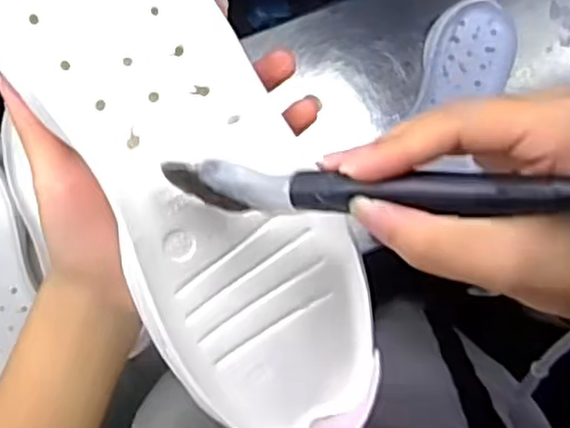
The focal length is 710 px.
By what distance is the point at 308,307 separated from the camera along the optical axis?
13.08 inches

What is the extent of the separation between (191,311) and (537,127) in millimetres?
159

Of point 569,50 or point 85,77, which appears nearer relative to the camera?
point 85,77

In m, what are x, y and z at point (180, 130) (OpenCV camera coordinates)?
(-0.044, -0.035, 0.296)

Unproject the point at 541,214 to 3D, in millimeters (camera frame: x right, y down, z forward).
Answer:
(76, -1, 228)

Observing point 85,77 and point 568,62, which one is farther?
point 568,62

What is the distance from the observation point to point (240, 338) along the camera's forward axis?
1.057ft

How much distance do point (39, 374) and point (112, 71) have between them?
0.462 ft

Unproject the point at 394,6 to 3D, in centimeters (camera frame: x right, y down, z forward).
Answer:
(10.1, -19.4, 67.3)

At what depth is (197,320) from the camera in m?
0.312

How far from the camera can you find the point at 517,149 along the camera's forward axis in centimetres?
23.1

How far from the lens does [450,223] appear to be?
236mm

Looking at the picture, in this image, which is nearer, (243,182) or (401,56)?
(243,182)

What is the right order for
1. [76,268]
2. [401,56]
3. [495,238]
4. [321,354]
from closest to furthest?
1. [495,238]
2. [76,268]
3. [321,354]
4. [401,56]

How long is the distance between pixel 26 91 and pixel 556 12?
55.6 cm

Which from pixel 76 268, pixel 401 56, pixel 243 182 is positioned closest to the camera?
pixel 243 182

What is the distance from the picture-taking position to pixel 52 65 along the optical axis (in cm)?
27.1

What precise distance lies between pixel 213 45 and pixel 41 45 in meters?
0.069

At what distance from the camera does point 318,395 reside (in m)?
0.332

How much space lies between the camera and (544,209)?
22.8cm

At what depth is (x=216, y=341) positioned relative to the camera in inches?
12.51

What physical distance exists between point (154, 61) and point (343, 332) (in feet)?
0.488
